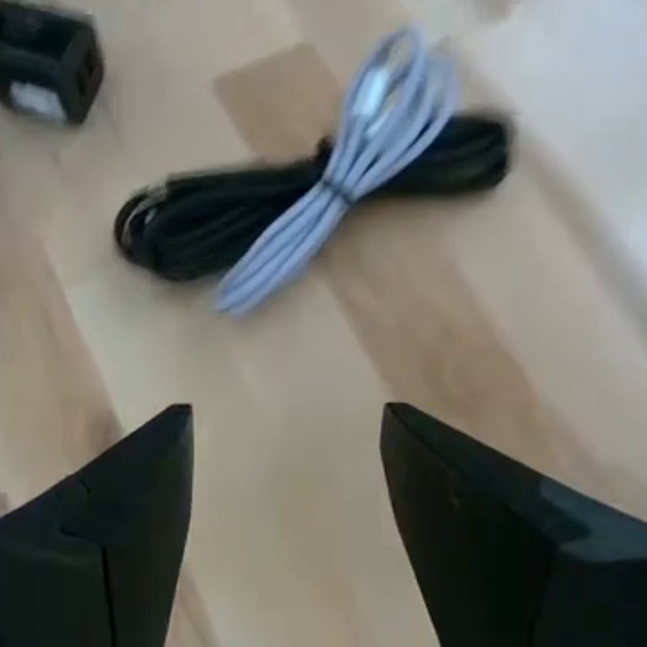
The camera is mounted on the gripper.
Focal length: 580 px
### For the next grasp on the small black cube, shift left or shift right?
Left

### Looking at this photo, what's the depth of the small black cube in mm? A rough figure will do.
207 millimetres

